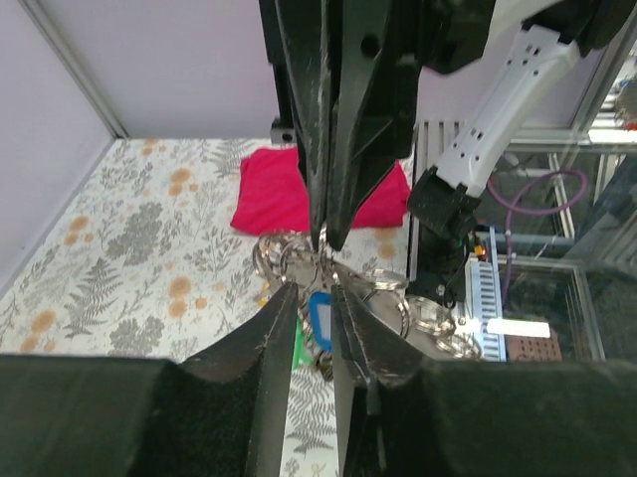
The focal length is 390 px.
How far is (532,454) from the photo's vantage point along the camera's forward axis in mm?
29

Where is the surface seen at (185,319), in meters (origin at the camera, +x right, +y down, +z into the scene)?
(-0.213, 0.119, 0.606)

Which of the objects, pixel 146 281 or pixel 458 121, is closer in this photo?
pixel 146 281

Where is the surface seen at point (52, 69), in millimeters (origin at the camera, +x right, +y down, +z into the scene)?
(-554, -361, 788)

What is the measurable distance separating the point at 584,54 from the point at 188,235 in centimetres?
63.6

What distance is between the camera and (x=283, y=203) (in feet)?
2.300

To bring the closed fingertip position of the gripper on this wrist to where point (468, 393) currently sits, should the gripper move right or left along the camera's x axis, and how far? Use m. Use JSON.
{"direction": "right", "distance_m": 0.016}

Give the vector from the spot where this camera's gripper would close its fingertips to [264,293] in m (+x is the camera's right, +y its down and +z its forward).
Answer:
(-0.086, 0.060, 0.465)

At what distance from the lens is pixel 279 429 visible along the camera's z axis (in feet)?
0.316

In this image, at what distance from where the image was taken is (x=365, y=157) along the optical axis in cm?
19.6

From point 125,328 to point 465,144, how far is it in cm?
57.0

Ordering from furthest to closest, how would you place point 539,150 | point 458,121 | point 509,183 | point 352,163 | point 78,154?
point 78,154, point 458,121, point 539,150, point 509,183, point 352,163

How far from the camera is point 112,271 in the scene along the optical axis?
684 millimetres

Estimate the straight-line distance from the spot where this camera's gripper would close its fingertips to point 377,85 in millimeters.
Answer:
101

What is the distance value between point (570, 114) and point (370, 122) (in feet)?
2.380

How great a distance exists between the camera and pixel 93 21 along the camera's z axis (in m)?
0.745

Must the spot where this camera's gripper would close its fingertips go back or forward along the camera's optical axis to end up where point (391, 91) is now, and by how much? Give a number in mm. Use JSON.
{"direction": "forward", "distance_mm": 33}

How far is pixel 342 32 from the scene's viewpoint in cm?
15.5

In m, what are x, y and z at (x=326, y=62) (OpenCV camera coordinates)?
(0.002, -0.073, 0.155)

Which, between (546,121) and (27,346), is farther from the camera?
(546,121)

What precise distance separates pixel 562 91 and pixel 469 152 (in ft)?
1.220

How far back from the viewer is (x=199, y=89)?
2.728ft

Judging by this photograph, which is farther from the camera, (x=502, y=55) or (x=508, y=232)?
(x=502, y=55)

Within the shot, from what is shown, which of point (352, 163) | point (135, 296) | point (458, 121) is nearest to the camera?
point (352, 163)

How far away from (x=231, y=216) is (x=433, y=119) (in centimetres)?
45.9

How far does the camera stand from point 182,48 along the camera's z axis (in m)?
0.760

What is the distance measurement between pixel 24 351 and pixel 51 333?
0.045 m
